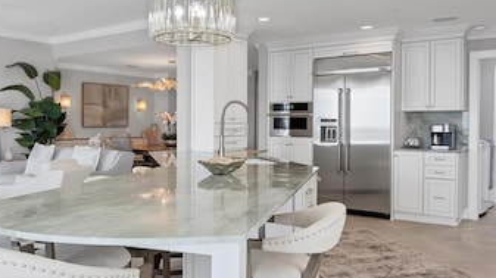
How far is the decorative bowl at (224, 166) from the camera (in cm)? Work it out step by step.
Opposite edges: (198, 162), (245, 161)
Real span ≈ 28.0 cm
Span in the image = sqrt((245 - 198)^2 + (162 - 161)^2) = 47 px
Focal length ≈ 460 px
Depth = focal length * real span / span in the image = 460 * 28.0 / 47 = 274.0 cm
